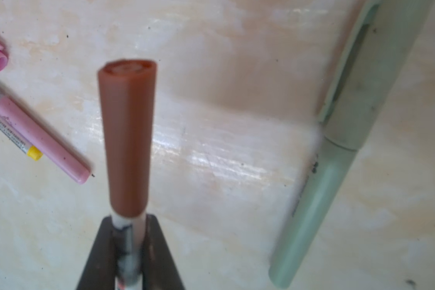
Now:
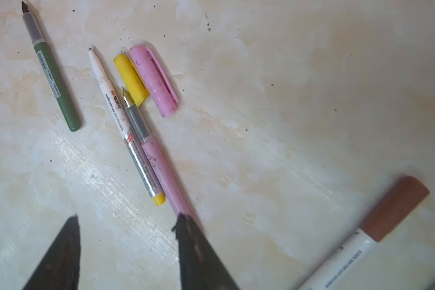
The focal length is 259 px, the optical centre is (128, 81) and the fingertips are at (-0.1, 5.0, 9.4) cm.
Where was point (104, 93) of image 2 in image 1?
out of view
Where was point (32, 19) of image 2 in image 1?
out of view
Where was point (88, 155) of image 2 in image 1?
out of view
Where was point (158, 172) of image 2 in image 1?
[17, 128]
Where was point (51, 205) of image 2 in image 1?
out of view
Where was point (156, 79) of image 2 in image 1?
out of view
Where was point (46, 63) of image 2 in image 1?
out of view
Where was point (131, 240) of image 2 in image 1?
[45, 201]
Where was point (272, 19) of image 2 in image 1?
out of view
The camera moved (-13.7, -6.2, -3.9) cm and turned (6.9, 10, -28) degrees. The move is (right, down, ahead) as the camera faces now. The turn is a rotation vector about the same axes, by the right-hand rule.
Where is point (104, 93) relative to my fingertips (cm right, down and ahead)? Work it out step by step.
Match in image 1: out of view, so can't triangulate
Depth ~ 21.2 cm
Right of the camera = (x - centre x) * depth / focal length = (104 - 128) * 21.2 / 259 = -2.0 cm
Down from the camera = (y - centre y) * depth / focal length = (93 - 81) * 21.2 / 259 = 1.0 cm
Offset = (right, down, depth) - fingertips = (-2.0, 1.0, 21.2) - (-0.1, 5.0, 9.4) = (-1.9, -4.0, 11.8) cm
Would the fingertips close on that exact spot? no
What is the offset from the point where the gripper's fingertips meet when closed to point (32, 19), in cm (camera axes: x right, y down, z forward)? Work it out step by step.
Match in image 1: out of view, so can't triangulate
Depth ~ 23.7 cm
Right of the camera ~ -8.8 cm
Down from the camera ~ -5.4 cm
Offset = (right, down, depth) - fingertips = (-8.8, -5.4, 23.7) - (-0.1, 5.0, 9.4) = (-8.7, -10.4, 14.3) cm
Would the fingertips close on that exact spot? no
